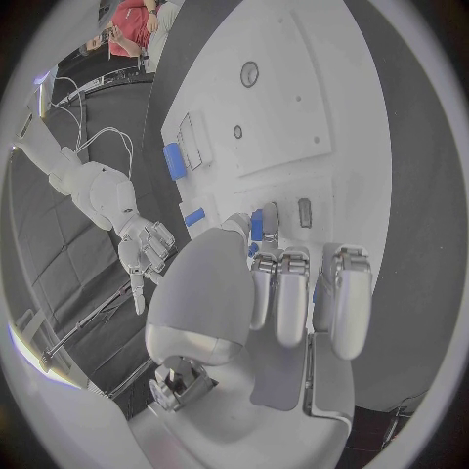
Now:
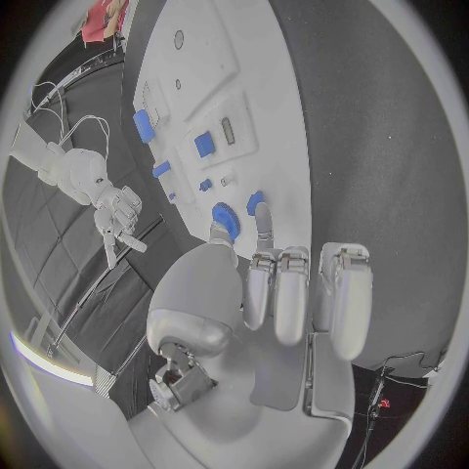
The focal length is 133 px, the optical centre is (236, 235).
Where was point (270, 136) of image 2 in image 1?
[350, 232]
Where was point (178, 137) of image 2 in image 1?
[221, 188]
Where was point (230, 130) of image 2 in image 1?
[308, 213]
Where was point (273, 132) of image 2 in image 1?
[354, 229]
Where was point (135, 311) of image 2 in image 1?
[137, 337]
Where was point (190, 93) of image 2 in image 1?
[255, 149]
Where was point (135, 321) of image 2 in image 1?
[136, 348]
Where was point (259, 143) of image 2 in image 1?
[336, 234]
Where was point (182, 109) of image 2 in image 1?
[238, 163]
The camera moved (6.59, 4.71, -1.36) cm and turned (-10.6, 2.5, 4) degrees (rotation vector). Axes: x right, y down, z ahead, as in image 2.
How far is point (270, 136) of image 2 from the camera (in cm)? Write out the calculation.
Match in image 1: (350, 232)
Lens distortion: too large to triangulate
Estimated depth: about 10.9 cm
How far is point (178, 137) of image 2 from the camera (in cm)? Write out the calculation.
Match in image 1: (221, 188)
Lens distortion: too large to triangulate
Estimated depth: about 19.9 cm
